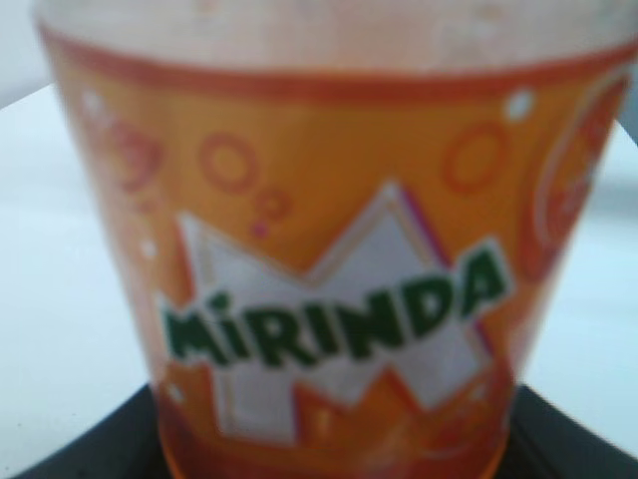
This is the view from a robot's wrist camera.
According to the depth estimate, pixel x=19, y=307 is 26 cm from the camera.
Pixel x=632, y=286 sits 26 cm from the camera.
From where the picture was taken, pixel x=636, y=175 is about 35 cm away.
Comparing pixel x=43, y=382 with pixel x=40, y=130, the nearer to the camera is pixel x=43, y=382.
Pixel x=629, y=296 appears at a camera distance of 26 cm.
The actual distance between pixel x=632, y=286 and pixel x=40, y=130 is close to 44 cm.
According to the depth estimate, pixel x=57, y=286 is 27 cm from the camera.
